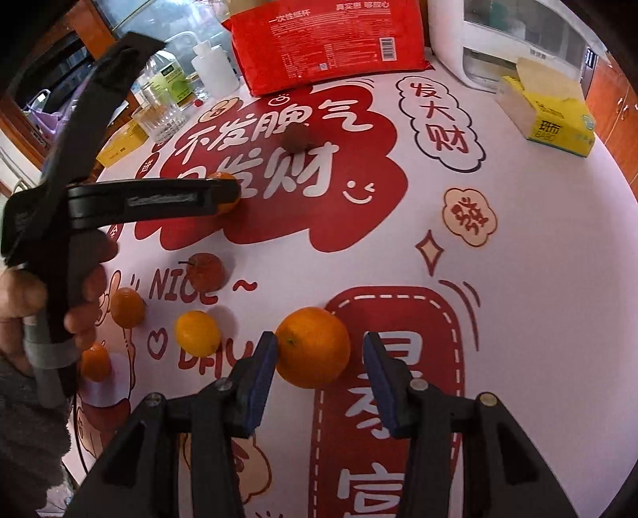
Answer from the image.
Estimate the distance that separates pixel (450, 197) and pixel (309, 255).
a: 24.7cm
b: 12.7cm
c: 48.2cm
b
Tell me the distance from the viewpoint to pixel (450, 197).
a: 17.5cm
b: 8.4cm
a
Distance of pixel (445, 367) from the lens?
a: 6.7cm
b: 51.4cm
c: 26.1cm
d: 13.3cm
d
